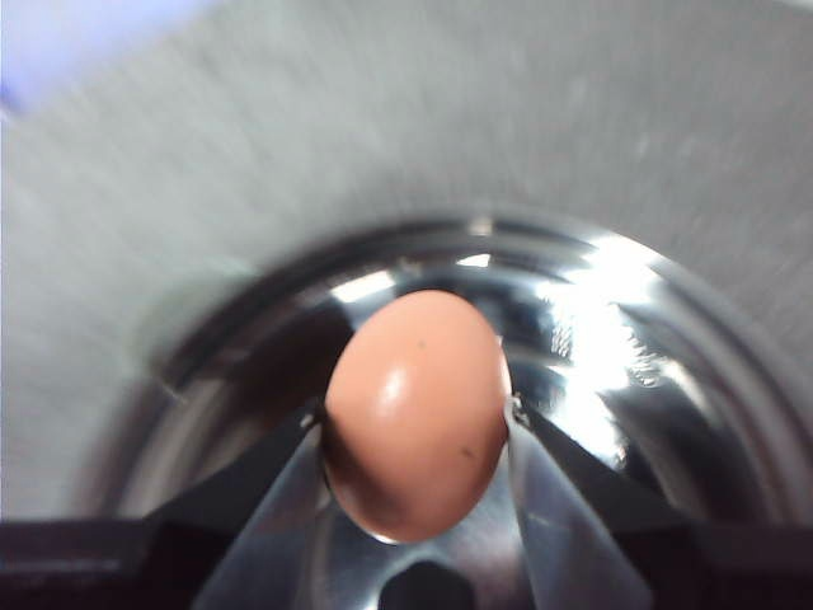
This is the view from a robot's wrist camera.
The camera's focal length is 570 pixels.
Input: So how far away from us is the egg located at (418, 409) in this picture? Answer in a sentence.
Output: In camera coordinates, the egg located at (418, 409) has a depth of 11.3 centimetres.
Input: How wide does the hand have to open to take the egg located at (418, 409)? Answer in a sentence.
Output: The egg located at (418, 409) is roughly 4.0 centimetres across.
